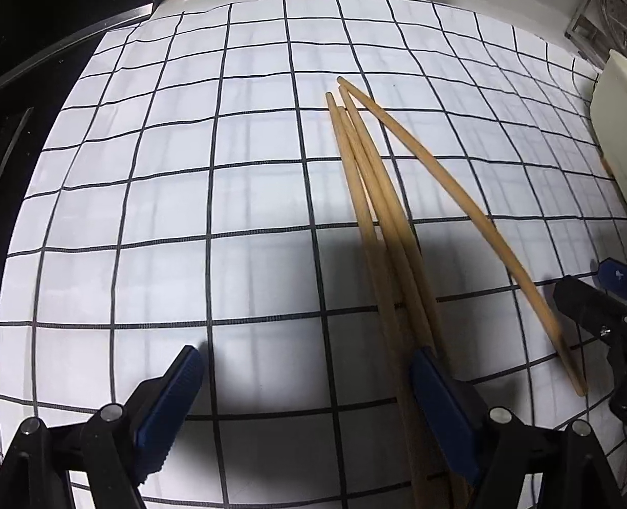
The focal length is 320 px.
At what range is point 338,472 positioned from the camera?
4.02 inches

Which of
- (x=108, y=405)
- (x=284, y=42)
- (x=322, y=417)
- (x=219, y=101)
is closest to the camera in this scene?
(x=108, y=405)

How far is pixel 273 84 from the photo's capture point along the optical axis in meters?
0.179

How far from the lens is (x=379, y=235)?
0.463ft

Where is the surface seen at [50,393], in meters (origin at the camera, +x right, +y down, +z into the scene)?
(-0.125, 0.064, 0.098)

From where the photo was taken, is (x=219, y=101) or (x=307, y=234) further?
(x=219, y=101)

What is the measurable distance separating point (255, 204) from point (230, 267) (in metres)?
0.033

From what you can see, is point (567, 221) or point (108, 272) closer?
point (108, 272)

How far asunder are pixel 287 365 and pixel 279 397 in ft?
0.044

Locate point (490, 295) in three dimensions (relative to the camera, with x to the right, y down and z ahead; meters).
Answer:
(0.085, 0.019, 0.133)

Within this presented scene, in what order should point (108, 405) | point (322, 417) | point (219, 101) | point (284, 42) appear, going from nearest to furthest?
point (108, 405), point (322, 417), point (219, 101), point (284, 42)

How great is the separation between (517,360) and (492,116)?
165mm

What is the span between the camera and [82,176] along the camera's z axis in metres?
0.144

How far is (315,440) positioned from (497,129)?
21.7cm

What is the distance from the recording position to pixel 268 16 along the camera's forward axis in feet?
0.680

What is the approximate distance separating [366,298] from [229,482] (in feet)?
0.317

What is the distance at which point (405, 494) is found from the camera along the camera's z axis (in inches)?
3.86

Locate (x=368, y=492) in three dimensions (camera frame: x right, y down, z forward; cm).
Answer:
(2.3, 9.6, 9.9)

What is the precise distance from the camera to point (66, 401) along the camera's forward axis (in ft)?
0.326

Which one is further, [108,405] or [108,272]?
[108,272]

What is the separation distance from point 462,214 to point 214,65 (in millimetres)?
189

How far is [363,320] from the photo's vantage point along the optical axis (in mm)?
127

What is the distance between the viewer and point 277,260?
0.135 metres
